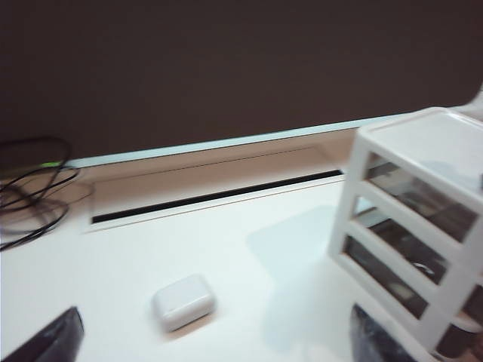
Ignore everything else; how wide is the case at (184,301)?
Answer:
approx. 0.041 m
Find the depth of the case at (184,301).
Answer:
approx. 0.321 m
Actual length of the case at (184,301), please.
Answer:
approx. 0.058 m
